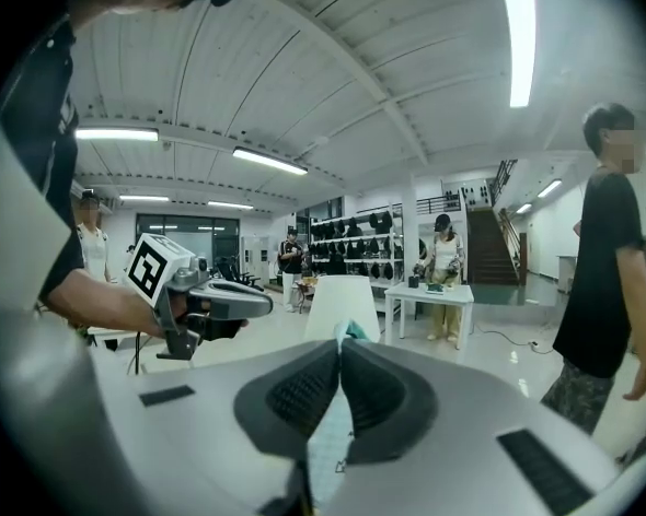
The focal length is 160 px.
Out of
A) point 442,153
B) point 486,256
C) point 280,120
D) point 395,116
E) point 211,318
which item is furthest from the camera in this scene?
point 486,256

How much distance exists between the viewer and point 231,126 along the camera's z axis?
68.73 inches

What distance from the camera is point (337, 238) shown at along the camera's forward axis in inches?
128.65

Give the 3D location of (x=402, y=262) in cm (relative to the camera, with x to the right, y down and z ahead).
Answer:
(146.2, 9.4, 282.1)

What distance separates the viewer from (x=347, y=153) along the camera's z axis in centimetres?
256.1

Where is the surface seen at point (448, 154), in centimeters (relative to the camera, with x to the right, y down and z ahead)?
(208.0, -177.2, 203.4)

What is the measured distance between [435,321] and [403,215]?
190.3 cm

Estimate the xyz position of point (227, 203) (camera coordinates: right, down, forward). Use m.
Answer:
(-2.596, -1.438, 4.047)

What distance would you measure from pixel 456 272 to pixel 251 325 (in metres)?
3.098

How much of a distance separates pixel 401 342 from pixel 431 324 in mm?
786

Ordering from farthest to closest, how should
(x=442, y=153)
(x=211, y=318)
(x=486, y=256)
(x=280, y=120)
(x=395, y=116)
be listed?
(x=486, y=256) → (x=442, y=153) → (x=280, y=120) → (x=395, y=116) → (x=211, y=318)

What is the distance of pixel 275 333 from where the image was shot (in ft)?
7.592

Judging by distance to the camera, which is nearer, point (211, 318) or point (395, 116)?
point (211, 318)

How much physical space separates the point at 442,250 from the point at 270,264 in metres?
4.474

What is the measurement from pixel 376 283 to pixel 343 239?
1061 millimetres

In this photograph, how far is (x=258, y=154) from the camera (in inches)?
78.29

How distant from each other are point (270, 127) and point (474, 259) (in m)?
5.416

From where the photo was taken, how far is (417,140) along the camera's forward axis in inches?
73.29

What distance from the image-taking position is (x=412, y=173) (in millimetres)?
2565

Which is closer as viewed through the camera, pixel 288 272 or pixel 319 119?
pixel 319 119

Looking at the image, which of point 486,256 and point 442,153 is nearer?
point 442,153

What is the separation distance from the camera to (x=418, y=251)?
263.9 centimetres

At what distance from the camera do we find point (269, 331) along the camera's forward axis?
93.72 inches
